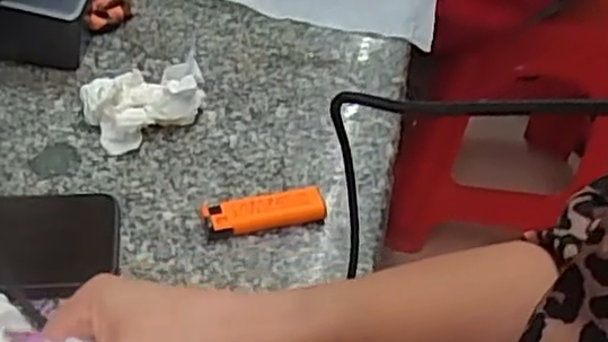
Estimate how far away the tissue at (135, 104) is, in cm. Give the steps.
Edge pixels: (83, 117), (203, 83)
Actual span ≈ 9.3 cm
Span in the image = sqrt((203 - 83)^2 + (117 - 83)^2) = 125 px
Focal length ≈ 740 px
Distance from the camera = focal length * actual span / span in the image = 740 * 9.3 / 125 = 55.1 cm
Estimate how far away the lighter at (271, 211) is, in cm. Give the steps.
Edge pixels: (204, 223), (325, 202)
Actual span ≈ 8.1 cm
Span in the image = sqrt((325 - 204)^2 + (223 - 202)^2) = 123 px
Distance from the camera = focal length * actual span / span in the image = 740 * 8.1 / 123 = 48.7 cm
